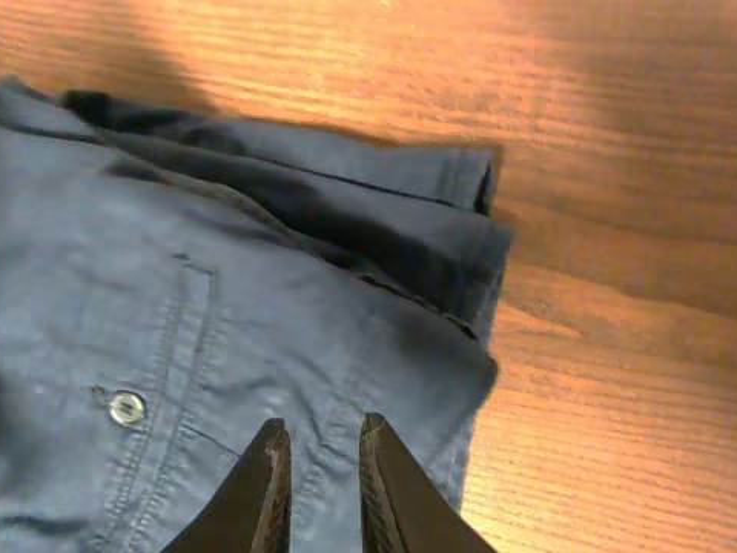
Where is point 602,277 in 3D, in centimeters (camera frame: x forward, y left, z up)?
(21.0, -9.4, 0.0)

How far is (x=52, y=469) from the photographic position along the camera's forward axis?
199 mm

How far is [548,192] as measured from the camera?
21.7cm

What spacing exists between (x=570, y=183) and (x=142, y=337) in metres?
0.190

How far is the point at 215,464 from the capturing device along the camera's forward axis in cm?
19.9

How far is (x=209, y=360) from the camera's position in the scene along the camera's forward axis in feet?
0.652

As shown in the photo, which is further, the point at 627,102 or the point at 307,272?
the point at 627,102

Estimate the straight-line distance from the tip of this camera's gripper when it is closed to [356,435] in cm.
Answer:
10.7

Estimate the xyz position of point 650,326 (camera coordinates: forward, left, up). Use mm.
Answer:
(205, -110, -20)

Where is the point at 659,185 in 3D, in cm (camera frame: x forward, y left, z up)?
(21.3, -11.8, 3.7)

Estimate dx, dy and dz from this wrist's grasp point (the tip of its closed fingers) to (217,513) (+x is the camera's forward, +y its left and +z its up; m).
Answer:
(-0.035, 0.009, 0.006)

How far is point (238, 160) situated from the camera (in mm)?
227

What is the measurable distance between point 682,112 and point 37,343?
0.936 ft

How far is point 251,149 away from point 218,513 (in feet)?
0.644

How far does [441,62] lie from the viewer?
23.1 cm

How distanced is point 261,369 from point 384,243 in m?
0.074

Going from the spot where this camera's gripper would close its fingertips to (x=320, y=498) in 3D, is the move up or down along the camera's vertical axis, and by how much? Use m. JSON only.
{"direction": "down", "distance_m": 0.054}

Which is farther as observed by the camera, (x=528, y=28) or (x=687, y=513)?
(x=528, y=28)

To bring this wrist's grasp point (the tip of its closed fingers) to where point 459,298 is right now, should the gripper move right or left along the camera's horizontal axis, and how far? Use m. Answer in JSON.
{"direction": "right", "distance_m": 0.047}

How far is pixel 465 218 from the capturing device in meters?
0.214

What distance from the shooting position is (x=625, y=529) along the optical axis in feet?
0.640

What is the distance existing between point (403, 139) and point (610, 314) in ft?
0.370

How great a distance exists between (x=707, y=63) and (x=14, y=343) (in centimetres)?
31.2

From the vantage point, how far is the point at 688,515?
194mm

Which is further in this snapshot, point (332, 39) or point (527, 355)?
point (332, 39)
